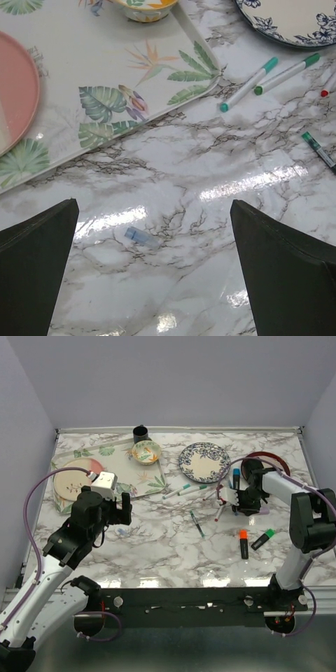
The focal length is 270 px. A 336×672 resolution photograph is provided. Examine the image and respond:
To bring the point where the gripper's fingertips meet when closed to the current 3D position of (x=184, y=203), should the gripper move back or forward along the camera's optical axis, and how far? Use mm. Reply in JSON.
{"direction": "forward", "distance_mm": 206}

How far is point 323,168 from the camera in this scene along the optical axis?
381mm

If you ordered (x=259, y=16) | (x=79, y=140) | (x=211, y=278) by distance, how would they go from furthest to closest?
1. (x=259, y=16)
2. (x=79, y=140)
3. (x=211, y=278)

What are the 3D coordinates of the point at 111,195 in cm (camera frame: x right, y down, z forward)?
(-7.3, 3.6, 35.1)

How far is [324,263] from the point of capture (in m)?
0.07

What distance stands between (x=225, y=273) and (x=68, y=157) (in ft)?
0.80

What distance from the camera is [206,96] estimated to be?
0.40m

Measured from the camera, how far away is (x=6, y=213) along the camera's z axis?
0.34 m

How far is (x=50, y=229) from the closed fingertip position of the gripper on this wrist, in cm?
5.5

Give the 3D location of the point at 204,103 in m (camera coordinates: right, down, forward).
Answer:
(0.053, -0.093, 0.396)

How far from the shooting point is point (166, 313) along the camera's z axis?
0.32m

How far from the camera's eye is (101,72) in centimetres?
39.0

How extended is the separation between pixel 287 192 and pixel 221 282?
14.7cm

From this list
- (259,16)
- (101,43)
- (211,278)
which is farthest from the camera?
(259,16)

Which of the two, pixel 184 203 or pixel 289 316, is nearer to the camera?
pixel 289 316

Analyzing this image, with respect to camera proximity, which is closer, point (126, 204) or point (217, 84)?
point (126, 204)

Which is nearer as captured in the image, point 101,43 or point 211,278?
point 211,278

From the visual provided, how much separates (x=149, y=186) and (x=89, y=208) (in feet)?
0.27

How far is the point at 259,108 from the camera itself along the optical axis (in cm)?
39.9

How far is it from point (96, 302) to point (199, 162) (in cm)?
21.4

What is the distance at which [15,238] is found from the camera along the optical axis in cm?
9.1

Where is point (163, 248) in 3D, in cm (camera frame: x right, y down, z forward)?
(-0.6, 10.0, 33.8)

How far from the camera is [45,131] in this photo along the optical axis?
361mm

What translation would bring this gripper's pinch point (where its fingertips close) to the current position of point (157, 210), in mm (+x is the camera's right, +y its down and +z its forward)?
(-5, 34, 201)

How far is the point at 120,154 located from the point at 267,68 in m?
0.25

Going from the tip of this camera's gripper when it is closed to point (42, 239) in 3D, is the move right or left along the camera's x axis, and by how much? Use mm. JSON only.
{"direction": "left", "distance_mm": 42}

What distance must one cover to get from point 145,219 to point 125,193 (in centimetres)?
4.2
